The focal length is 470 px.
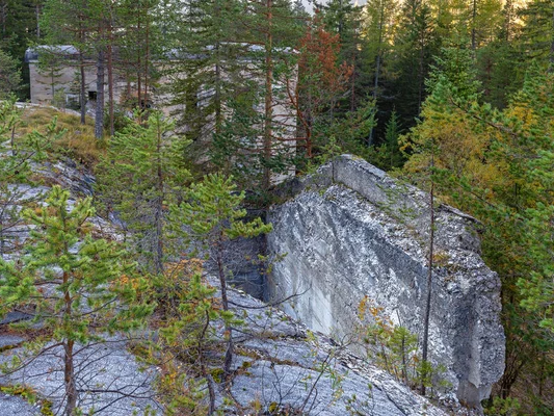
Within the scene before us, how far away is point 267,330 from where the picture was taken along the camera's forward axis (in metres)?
9.29

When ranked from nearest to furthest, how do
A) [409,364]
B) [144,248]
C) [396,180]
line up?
[144,248] < [409,364] < [396,180]

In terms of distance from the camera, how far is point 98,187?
1356cm

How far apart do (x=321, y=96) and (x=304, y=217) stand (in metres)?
5.51

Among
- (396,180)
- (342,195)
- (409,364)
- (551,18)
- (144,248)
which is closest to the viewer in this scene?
(144,248)

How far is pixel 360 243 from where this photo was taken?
13.1 meters

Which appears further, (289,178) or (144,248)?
(289,178)

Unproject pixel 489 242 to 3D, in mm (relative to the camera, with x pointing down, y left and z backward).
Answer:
(837, -5098, -11329)

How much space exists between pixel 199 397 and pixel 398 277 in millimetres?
7058

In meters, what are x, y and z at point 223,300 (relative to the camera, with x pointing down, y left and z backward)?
(1.29, 0.74, -6.58)

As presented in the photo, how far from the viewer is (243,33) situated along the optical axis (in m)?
18.8

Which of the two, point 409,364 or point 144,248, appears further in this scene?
point 409,364

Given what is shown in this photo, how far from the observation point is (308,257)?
52.8 ft

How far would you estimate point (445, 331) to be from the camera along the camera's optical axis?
9.91 meters

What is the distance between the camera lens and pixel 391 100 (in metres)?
33.5

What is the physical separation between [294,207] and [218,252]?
11.1 m

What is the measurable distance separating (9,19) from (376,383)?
41.9 meters

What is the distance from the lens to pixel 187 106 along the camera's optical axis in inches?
872

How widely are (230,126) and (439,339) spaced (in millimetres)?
11934

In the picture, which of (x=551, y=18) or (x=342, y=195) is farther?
(x=551, y=18)

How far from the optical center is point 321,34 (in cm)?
2188

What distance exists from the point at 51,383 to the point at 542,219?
854 centimetres

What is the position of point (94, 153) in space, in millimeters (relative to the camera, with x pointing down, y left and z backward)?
(-2471, 8282, -21186)
